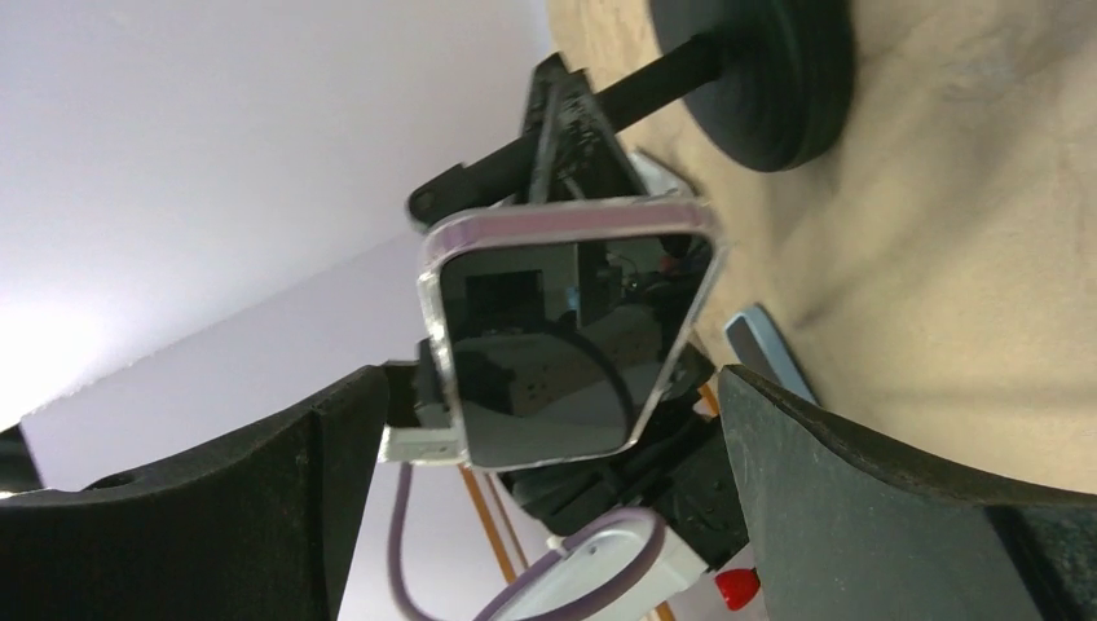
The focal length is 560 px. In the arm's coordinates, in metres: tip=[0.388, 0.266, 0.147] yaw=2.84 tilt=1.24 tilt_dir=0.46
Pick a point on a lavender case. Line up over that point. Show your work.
Lavender case: at (562, 343)
Where the gripper would land: (1003, 162)
Gap right in the image ≈ -0.006 m
Gap up in the image ≈ -0.010 m
Image right, in the arm's axes = (cos(yaw), sin(yaw)) = (cos(2.84), sin(2.84)) = (-0.955, 0.297)
Image up, in the arm's axes = (-sin(yaw), cos(yaw)) = (-0.297, -0.955)
Move = gap right × image right + gap up × image up = -0.006 × (-0.955, 0.297) + (-0.010) × (-0.297, -0.955) = (0.009, 0.008) m
New position = tip + move = (0.388, 0.266) + (0.009, 0.008) = (0.397, 0.274) m
Length of the move = √(0.009² + 0.008²) = 0.012 m
Lined up to begin with (within 0.02 m)? 0.012 < 0.02, so yes
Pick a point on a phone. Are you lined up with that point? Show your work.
Phone: at (554, 388)
Where the gripper would land: (1003, 162)
Gap right in the image ≈ 0.007 m, after correcting for the viewing angle (in raw pixels, the point is left of the landing spot)
Gap up in the image ≈ -0.030 m
Image right, in the arm's axes = (cos(yaw), sin(yaw)) = (cos(2.84), sin(2.84)) = (-0.955, 0.297)
Image up, in the arm's axes = (-sin(yaw), cos(yaw)) = (-0.297, -0.955)
Move = gap right × image right + gap up × image up = 0.007 × (-0.955, 0.297) + (-0.030) × (-0.297, -0.955) = (0.002, 0.031) m
New position = tip + move = (0.388, 0.266) + (0.002, 0.031) = (0.390, 0.297) m
Length of the move = √(0.002² + 0.031²) = 0.031 m
Lined up (within 0.02 m)? 0.031 ≥ 0.02, so no
